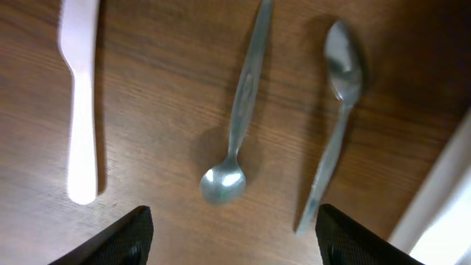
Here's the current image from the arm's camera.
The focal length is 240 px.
tool tip to the spoon @ [223, 180] along axis (inches): 2.3
sideways alignment to the spoon @ [223, 180] (inches; use signs: + is right): -0.3
